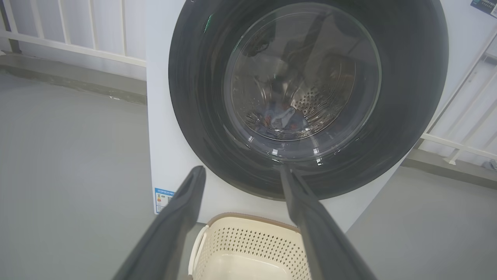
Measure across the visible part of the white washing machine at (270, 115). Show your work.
Real size: about 55.1 cm
Endpoints: (148, 115), (431, 115)
Apparent size = 431 - 148 = 283 px
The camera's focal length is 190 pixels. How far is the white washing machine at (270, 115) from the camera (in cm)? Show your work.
Depth = focal length * real size / apparent size = 190 * 55.1 / 283 = 37.0 cm
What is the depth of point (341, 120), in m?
0.405
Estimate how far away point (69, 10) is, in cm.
90.1
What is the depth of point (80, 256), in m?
0.439
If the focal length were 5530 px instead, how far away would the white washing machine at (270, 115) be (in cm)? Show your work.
Depth = focal length * real size / apparent size = 5530 * 55.1 / 283 = 1076.7 cm
